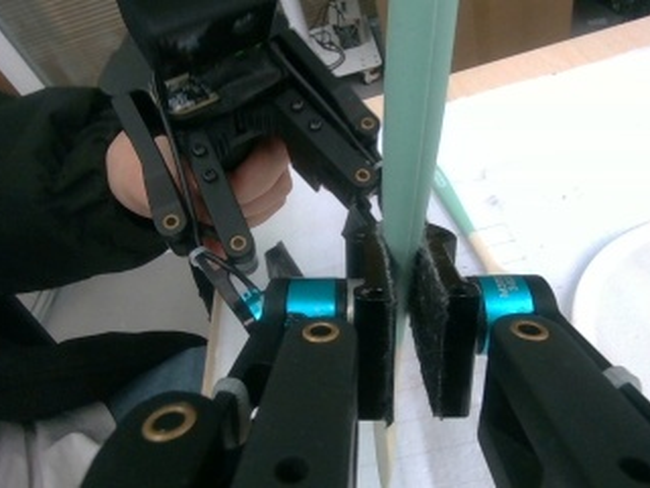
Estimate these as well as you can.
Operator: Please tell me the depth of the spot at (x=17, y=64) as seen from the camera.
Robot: That's 2.389 m.
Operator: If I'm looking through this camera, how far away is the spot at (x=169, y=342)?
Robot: Looks like 0.456 m.
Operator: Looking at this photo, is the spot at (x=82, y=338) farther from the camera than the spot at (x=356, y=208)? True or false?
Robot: True.
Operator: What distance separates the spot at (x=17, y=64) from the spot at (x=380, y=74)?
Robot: It comes to 1.917 m.
